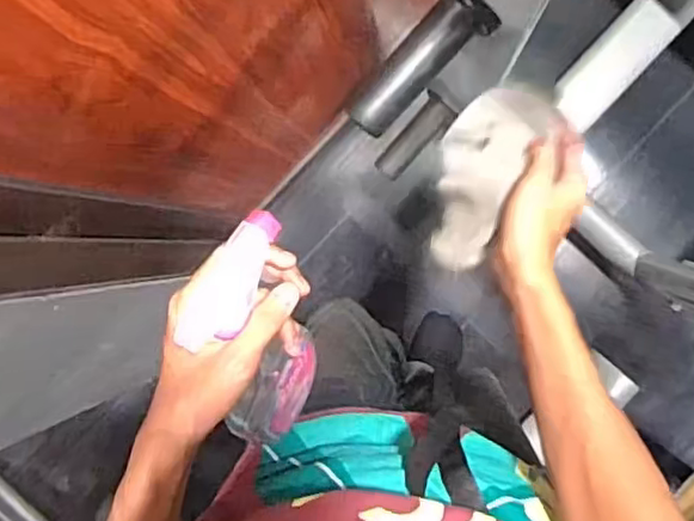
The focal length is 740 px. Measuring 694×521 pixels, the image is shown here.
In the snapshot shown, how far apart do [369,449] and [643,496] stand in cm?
22.0

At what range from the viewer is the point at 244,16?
2.366 feet

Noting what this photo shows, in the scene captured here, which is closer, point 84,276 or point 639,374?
point 84,276

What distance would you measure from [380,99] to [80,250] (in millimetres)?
338

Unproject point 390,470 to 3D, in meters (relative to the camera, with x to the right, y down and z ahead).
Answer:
(0.033, 0.163, 0.572)

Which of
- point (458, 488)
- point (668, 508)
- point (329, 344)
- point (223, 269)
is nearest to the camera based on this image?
point (223, 269)

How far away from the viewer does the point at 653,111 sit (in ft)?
4.455

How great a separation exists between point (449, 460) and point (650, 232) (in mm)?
950

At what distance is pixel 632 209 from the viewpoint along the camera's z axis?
1.360 metres

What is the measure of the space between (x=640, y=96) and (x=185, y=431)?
1.184 metres

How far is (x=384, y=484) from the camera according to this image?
559 mm

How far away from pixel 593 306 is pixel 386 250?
41.2cm

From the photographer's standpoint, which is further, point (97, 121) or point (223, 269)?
point (97, 121)

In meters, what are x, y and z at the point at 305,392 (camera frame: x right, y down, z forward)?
(-0.031, 0.098, 0.548)

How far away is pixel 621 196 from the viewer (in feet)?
4.481

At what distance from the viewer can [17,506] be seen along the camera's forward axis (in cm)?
151.2

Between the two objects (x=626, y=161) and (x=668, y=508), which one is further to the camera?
(x=626, y=161)

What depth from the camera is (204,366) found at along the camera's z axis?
1.416 ft

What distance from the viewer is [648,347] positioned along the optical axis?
1.357 m

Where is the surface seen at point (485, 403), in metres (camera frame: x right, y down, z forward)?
(0.153, 0.157, 0.808)

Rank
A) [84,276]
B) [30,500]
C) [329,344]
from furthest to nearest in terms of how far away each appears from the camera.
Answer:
[30,500]
[329,344]
[84,276]

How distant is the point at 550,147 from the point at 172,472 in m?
0.376

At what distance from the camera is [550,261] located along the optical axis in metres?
0.573
